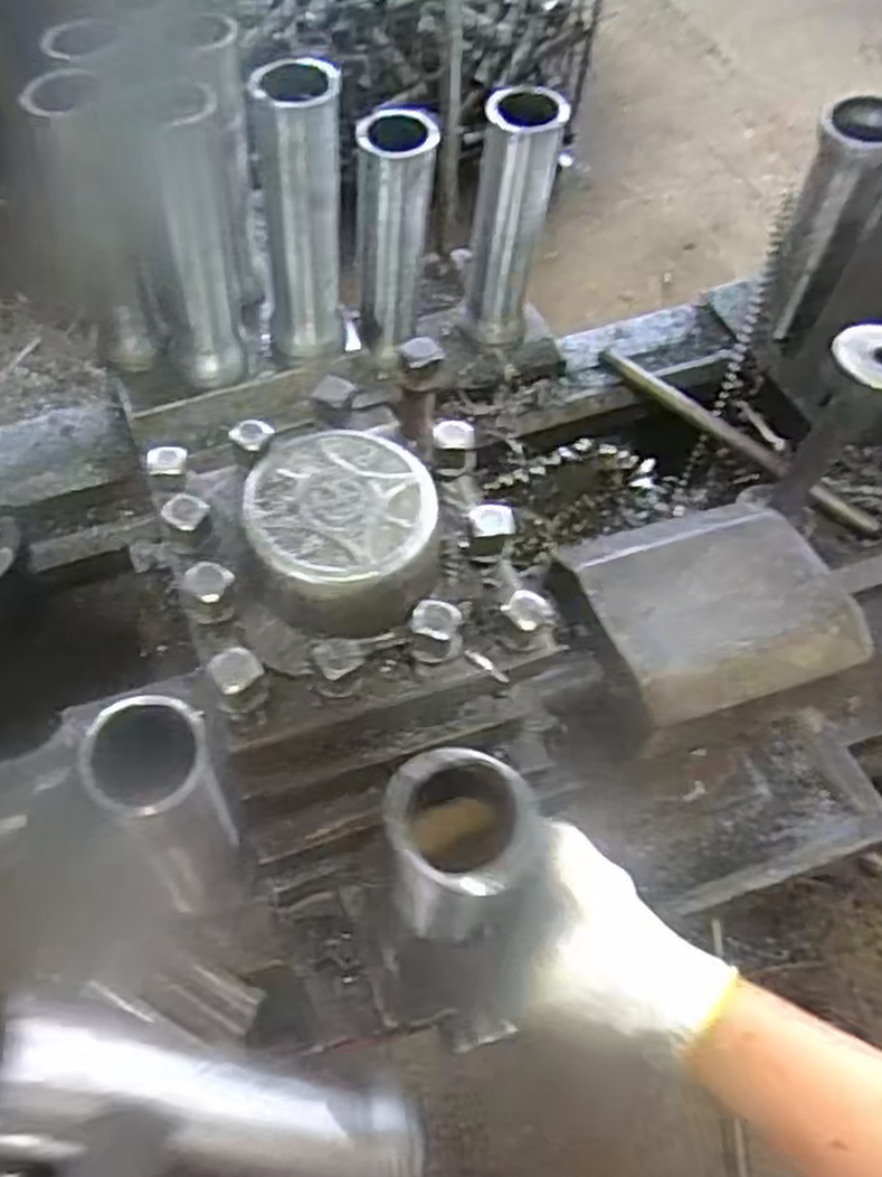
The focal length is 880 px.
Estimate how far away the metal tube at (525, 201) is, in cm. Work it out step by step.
Opposite edges: (530, 85), (502, 345)
Actual size ≈ 19.7 cm
Size in pixels = √((530 - 502)² + (345 - 85)²) = 262 px
Distance from the camera = focal length × actual size / size in pixels = 880 × 19.7 / 262 = 66.2 cm
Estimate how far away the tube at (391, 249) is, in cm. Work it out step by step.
Opposite edges: (390, 107), (390, 358)
Actual size ≈ 18.1 cm
Size in pixels = 358 - 107 = 251 px
Distance from the camera = focal length × actual size / size in pixels = 880 × 18.1 / 251 = 63.5 cm
